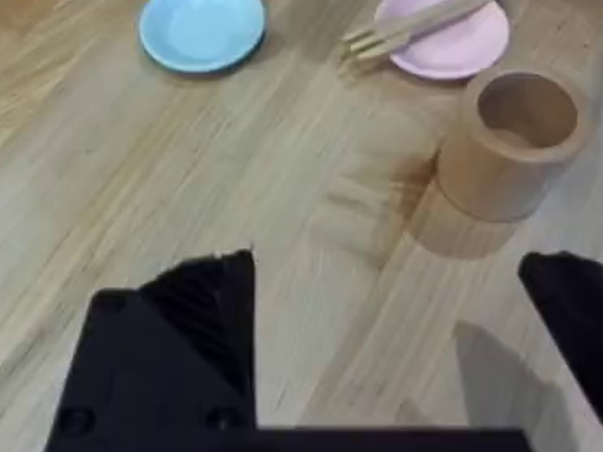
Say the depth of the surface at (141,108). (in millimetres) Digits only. 348
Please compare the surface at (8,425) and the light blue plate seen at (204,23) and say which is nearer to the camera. surface at (8,425)
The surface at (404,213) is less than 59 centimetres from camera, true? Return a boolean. true
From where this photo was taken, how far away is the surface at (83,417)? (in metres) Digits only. 0.12
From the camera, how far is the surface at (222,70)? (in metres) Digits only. 0.36
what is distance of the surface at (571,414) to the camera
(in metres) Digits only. 0.27
